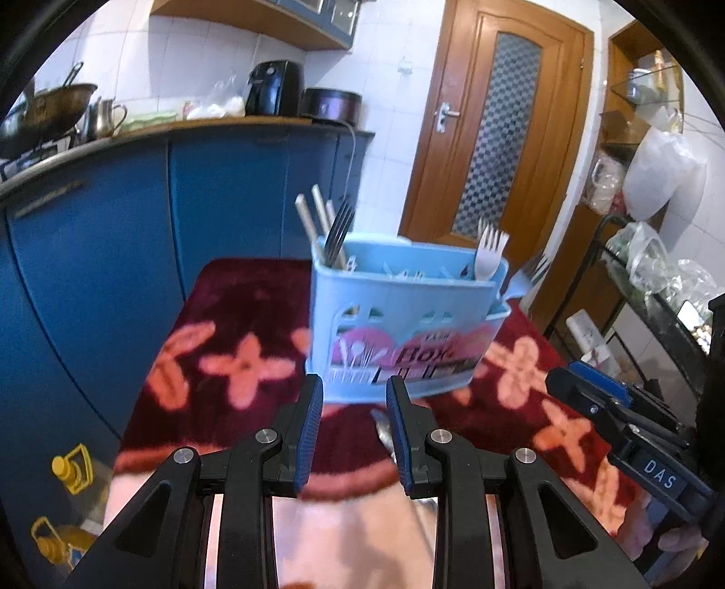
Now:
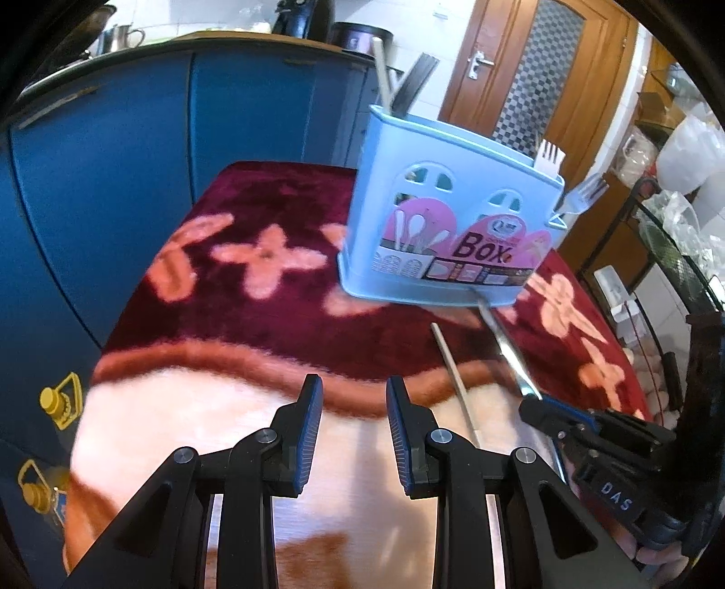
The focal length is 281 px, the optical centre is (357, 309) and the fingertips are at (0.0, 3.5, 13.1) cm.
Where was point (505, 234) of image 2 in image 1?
[440, 341]
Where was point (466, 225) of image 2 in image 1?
[403, 341]
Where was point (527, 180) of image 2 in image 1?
[455, 294]
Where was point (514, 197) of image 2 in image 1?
[445, 311]
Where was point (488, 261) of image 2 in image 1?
[432, 360]
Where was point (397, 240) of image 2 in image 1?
[344, 361]
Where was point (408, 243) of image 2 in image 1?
[354, 361]
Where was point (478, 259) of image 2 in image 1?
[422, 361]
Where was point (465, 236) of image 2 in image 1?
[402, 350]
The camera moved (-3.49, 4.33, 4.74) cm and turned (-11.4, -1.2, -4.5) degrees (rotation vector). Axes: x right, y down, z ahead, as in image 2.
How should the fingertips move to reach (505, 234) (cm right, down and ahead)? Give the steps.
Match in image 1: (440, 341)
Lens distortion: too large to triangulate
Depth: about 18.4 cm
Right of the camera: about 11.1 cm
Down from the camera: about -5.7 cm
From the fingertips = (right, down, depth) - fingertips = (11.1, -5.7, 18.4) - (0.0, 3.5, 13.1) = (11.1, -9.2, 5.3) cm
Between the fingers? no
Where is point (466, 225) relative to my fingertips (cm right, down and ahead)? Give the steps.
Match in image 1: (403, 341)
Lens distortion: too large to triangulate
Depth: about 17.9 cm
Right of the camera: about 7.7 cm
Down from the camera: about -5.9 cm
From the fingertips = (right, down, depth) - fingertips = (7.7, -5.9, 17.9) - (0.0, 3.5, 13.1) = (7.7, -9.4, 4.8) cm
Between the fingers? no
